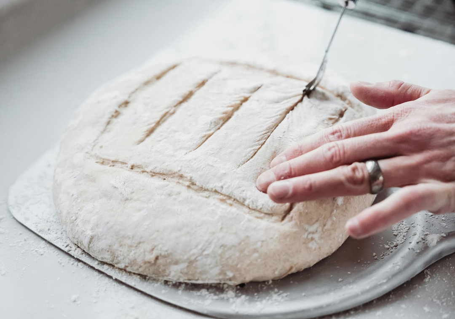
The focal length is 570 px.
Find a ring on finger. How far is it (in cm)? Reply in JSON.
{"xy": [375, 176], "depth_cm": 35.3}
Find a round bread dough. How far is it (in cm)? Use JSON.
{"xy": [199, 171], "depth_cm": 39.6}
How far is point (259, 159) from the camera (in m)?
0.40
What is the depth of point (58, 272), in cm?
40.4
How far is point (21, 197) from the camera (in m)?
0.46
